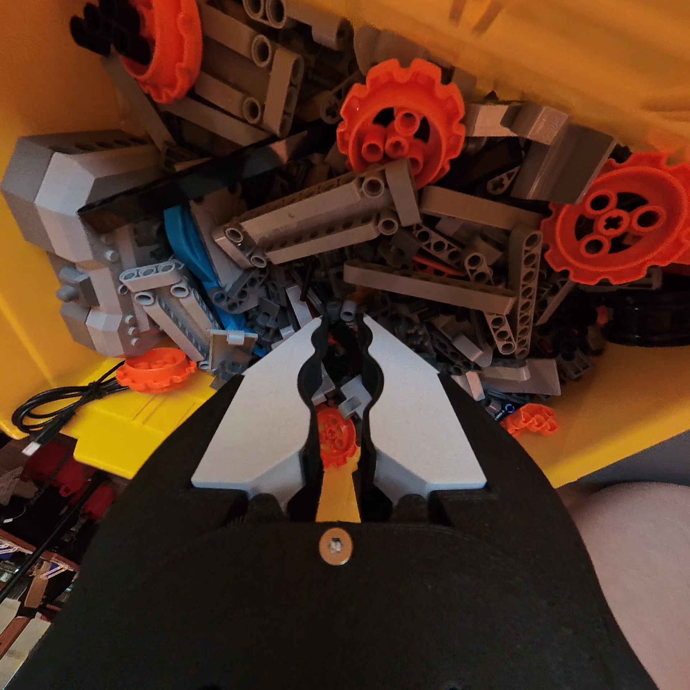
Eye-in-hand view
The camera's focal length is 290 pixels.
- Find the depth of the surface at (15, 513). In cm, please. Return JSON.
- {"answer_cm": 200.5}
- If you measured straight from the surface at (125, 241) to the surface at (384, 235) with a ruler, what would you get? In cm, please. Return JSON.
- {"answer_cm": 10.9}
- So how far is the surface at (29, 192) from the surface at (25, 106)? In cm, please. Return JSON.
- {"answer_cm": 3.2}
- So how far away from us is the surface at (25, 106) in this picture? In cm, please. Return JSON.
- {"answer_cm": 10.0}
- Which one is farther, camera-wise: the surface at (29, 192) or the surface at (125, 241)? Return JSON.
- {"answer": "surface at (125, 241)"}
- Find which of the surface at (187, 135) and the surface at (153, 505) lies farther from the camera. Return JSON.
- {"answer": "surface at (187, 135)"}
